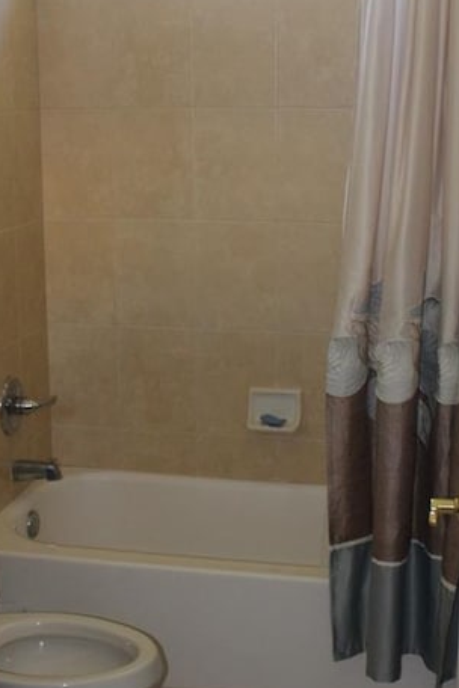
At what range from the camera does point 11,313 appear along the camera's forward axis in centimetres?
339

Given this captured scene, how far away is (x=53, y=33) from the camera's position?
350cm

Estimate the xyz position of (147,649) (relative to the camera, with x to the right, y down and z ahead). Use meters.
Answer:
(-0.19, 0.69, 2.66)

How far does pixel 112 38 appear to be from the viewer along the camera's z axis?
11.4ft

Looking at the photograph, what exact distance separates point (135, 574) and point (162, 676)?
1.43ft

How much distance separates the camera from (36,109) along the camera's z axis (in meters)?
3.54

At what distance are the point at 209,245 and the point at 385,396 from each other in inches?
40.5

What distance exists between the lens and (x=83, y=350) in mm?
3694

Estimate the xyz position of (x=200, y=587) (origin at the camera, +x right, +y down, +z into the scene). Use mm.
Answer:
(-75, 621, 3010)

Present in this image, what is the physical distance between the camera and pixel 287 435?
3.60 meters

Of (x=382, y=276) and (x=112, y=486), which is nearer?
(x=382, y=276)

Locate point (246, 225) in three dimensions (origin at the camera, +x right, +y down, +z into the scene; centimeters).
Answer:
(5, -35, 349)

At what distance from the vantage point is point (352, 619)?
290 centimetres

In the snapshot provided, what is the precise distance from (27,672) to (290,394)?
1.19 metres

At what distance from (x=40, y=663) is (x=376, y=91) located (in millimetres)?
1541

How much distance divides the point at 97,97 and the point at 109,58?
0.12 m

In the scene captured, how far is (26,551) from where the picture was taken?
313cm

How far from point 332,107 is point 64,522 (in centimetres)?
149

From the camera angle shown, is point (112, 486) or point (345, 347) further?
point (112, 486)

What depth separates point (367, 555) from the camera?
287cm
